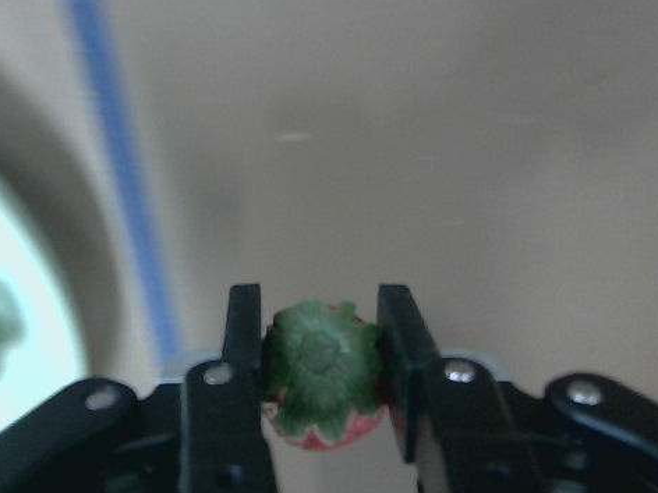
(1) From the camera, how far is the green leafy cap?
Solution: 0.13 m
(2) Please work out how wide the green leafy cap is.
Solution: 0.02 m
